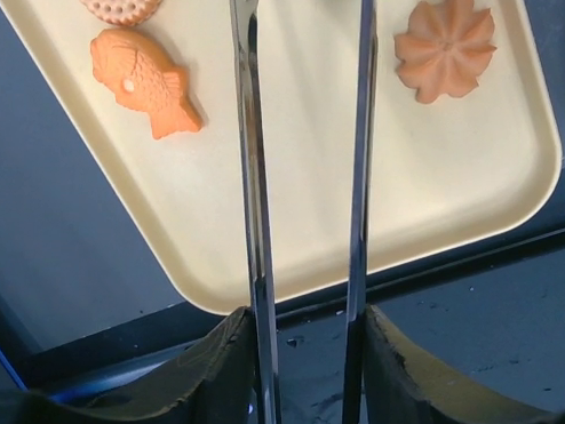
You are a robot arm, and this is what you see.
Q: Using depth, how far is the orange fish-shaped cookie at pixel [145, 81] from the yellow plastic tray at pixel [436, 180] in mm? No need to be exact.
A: Around 152mm, point to point.
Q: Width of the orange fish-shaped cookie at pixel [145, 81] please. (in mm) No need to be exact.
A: That'd be about 34mm.
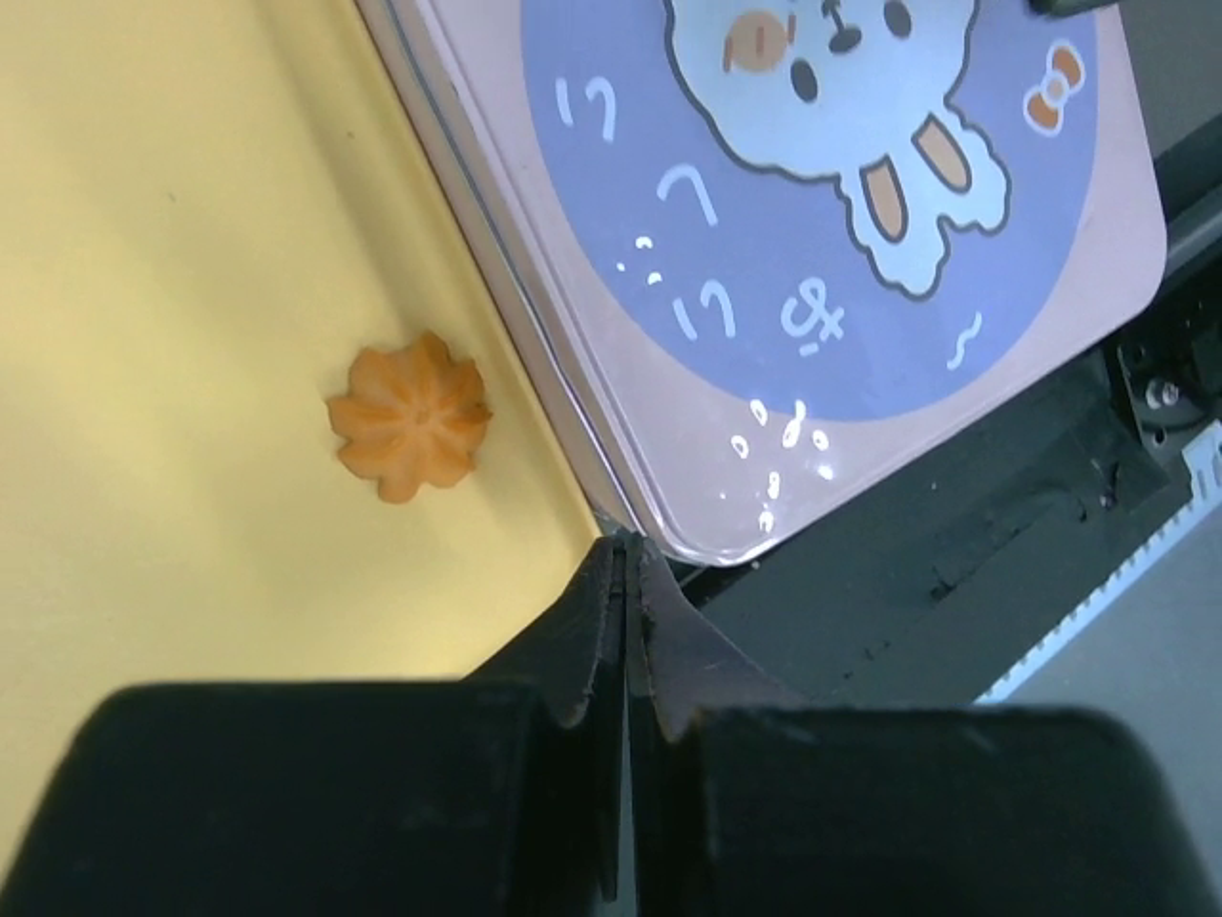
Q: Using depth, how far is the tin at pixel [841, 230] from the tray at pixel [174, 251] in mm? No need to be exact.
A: Around 161mm, point to point.
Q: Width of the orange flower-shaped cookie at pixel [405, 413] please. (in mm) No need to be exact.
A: That'd be about 40mm.
